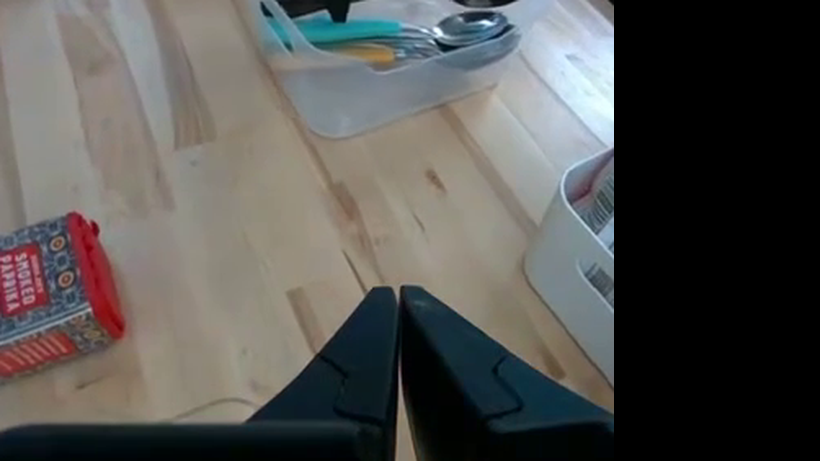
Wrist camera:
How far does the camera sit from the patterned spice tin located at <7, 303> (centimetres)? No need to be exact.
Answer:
27
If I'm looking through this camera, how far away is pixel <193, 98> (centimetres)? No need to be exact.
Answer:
41
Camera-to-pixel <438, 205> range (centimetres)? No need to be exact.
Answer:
36
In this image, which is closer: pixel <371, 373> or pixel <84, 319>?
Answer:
pixel <371, 373>
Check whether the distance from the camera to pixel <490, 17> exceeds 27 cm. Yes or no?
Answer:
yes
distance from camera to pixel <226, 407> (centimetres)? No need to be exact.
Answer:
29
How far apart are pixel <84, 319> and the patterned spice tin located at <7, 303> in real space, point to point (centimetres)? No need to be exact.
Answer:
4
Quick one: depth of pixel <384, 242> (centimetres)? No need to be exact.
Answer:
34
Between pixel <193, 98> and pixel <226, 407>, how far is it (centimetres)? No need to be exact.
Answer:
23
